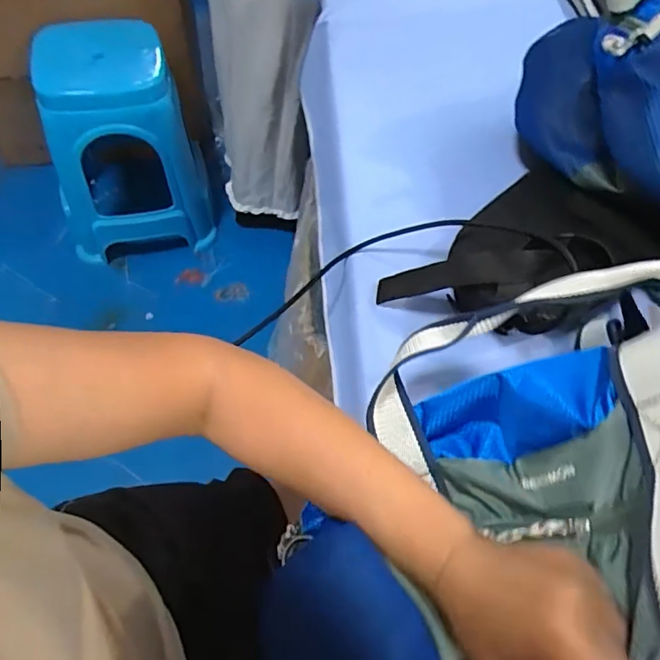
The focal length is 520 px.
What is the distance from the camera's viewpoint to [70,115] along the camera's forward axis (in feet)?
3.731

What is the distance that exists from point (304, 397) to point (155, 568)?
27.7cm

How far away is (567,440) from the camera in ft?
1.054

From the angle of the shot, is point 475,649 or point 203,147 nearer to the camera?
point 475,649

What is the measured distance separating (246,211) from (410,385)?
44.22 inches

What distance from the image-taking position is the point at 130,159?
171.0 cm

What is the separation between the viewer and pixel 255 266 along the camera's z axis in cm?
152.5

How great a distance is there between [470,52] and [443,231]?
35.8 centimetres

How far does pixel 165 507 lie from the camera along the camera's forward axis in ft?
1.826

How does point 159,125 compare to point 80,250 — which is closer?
point 159,125

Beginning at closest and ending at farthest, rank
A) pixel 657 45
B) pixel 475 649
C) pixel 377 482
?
pixel 475 649, pixel 377 482, pixel 657 45

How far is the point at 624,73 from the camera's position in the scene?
440 mm

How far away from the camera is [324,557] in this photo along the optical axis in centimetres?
30.6

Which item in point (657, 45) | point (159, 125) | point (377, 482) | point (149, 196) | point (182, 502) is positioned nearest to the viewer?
point (377, 482)

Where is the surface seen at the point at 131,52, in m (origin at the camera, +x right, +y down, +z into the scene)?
(-0.457, -0.639, 1.210)

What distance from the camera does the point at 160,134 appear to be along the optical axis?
1.226m

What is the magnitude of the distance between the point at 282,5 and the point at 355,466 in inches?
43.04

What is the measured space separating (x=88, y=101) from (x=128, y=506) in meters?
0.936

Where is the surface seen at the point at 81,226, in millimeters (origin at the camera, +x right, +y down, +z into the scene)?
(-705, -294, 1486)

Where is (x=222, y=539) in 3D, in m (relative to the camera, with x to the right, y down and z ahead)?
(-0.107, 0.208, 0.519)

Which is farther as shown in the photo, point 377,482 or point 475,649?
point 377,482

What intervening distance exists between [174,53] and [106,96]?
0.365 meters

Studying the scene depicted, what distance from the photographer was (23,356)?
0.276 m
